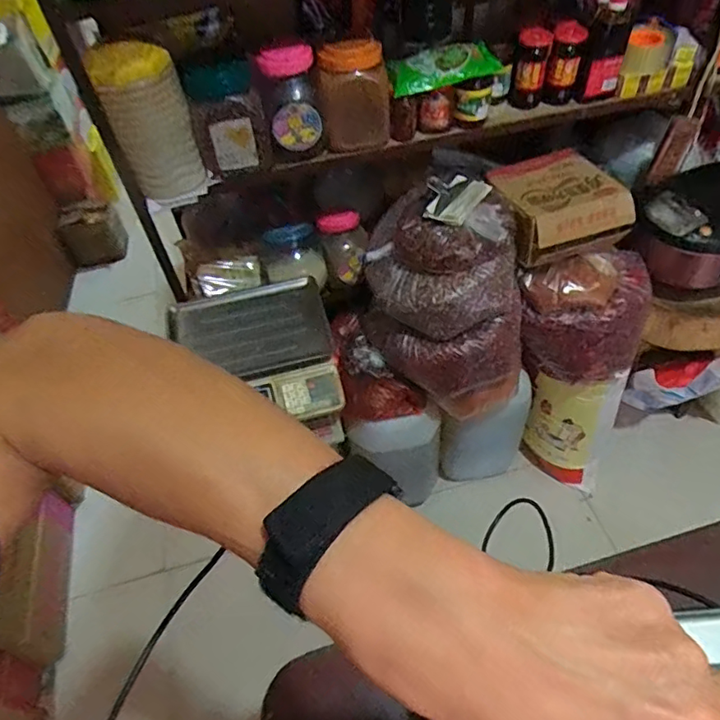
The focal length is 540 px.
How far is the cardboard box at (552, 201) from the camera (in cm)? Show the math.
Edges: (516, 233), (633, 198)
Actual size ≈ 26.1 cm
Apparent size = √((633 − 516)² + (233 − 198)²) = 122 px
Depth = focal length × actual size / apparent size = 540 × 26.1 / 122 = 115.5 cm
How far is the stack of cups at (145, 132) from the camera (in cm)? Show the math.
Edges: (115, 42), (185, 204)
Actual size ≈ 31.9 cm
Apparent size = √((185 − 115)² + (204 − 42)²) = 176 px
Depth = focal length × actual size / apparent size = 540 × 31.9 / 176 = 97.9 cm
